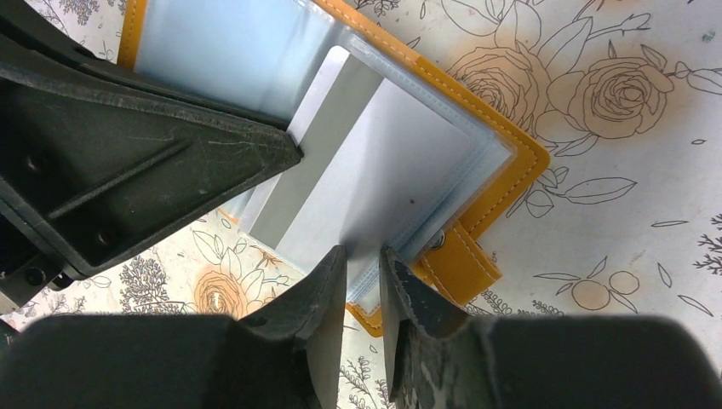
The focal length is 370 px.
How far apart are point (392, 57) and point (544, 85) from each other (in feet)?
0.177

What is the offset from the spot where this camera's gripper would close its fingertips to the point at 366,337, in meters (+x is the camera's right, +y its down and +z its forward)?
(0.002, 0.040, 0.018)

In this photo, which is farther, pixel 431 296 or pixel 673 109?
pixel 673 109

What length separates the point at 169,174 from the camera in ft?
0.407

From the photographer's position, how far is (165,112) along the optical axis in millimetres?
115

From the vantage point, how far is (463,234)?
136mm

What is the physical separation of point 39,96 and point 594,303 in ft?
0.624

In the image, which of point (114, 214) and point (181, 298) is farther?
point (181, 298)

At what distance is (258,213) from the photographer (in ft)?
0.502

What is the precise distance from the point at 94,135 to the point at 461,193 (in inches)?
4.81

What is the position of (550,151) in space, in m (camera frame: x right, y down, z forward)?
(0.065, -0.020, 0.129)

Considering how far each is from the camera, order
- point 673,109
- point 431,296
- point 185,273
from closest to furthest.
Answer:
point 431,296
point 673,109
point 185,273

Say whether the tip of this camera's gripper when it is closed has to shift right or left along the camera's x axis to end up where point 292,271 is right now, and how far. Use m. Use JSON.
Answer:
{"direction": "left", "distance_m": 0.035}

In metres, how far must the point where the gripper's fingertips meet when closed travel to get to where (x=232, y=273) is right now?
0.088

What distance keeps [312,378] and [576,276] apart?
107 mm

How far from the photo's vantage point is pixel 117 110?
0.114 m

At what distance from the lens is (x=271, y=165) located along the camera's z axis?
0.425ft

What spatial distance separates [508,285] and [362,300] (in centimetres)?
5.9

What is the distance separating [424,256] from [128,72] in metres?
0.127

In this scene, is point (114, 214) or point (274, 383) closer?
point (274, 383)

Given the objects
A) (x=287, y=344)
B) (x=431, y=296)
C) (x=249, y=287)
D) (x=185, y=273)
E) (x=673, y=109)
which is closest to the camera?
(x=287, y=344)

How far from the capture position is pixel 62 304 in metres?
0.278

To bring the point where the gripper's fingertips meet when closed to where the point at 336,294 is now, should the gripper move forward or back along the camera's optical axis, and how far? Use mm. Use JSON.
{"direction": "back", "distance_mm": 42}

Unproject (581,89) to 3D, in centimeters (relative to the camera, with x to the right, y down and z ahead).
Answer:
(7.3, -4.0, 12.3)

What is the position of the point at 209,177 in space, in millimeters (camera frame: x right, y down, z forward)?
(-54, -11, 127)

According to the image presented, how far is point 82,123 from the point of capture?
0.372 ft

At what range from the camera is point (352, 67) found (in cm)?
12.2
